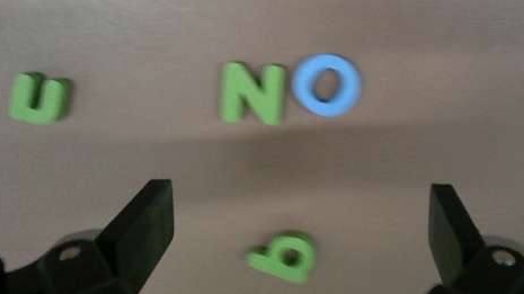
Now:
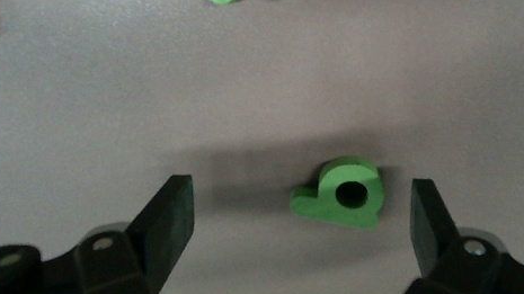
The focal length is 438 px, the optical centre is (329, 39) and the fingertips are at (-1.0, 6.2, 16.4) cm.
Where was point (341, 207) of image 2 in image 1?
[283, 265]
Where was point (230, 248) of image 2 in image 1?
[196, 283]
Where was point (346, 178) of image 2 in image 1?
[289, 246]
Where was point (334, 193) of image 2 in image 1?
[279, 254]
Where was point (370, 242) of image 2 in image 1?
[300, 293]
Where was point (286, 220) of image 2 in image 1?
[240, 268]
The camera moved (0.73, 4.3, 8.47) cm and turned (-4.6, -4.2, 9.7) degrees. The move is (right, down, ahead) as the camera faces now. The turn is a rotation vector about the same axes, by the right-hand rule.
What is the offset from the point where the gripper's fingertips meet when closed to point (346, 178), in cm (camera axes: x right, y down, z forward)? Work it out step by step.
Match in image 1: (289, 246)
Lens distortion: small, but the shift is too small to rely on once the turn is undone
Depth by eye ≈ 15.5 cm
Right of the camera = (x − centre x) × depth / focal length = (346 − 329) × 15.5 / 438 = 0.6 cm
Down from the camera = (y − centre y) × depth / focal length = (178 − 39) × 15.5 / 438 = 4.9 cm
Offset = (right, down, depth) − fingertips = (0.6, 4.9, 15.5) − (-1.0, 6.2, 16.4) = (1.6, -1.3, -0.9) cm
Between the fingers? maybe
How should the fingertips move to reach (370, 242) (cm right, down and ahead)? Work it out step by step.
Match in image 1: (300, 293)
Lens distortion: small
Corrected for the turn = (300, 293) rotated by (4.6, 4.2, -9.7) degrees = (371, 247)
Parallax in y = 247 − 242 = 5 px, too small to triangulate
Depth by eye ≈ 16.7 cm
Right of the camera = (x − centre x) × depth / focal length = (370 − 329) × 16.7 / 438 = 1.6 cm
Down from the camera = (y − centre y) × depth / focal length = (242 − 39) × 16.7 / 438 = 7.7 cm
Offset = (right, down, depth) − fingertips = (1.6, 7.7, 16.7) − (-1.0, 6.2, 16.4) = (2.6, 1.5, 0.3) cm
Between the fingers? maybe
